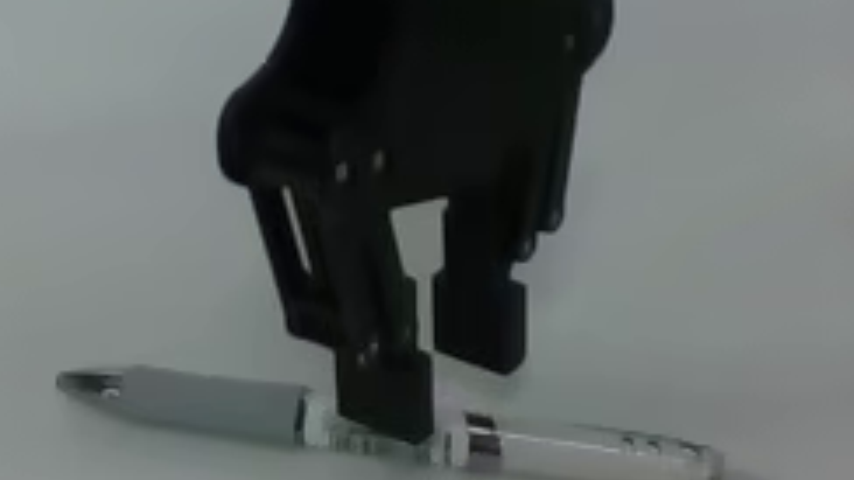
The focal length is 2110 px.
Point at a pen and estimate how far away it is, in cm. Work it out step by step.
Position in the image: (628, 460)
Opposite edges: (57, 379), (722, 477)
Size in pixels = sqrt((722 - 57)**2 + (477 - 379)**2) = 672 px
Physical size ~ 14.1 cm
Distance from the camera = focal length * physical size / size in pixels = 2110 * 14.1 / 672 = 44.3 cm
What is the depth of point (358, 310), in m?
0.387
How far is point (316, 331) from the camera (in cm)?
40.1
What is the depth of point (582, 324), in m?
0.464
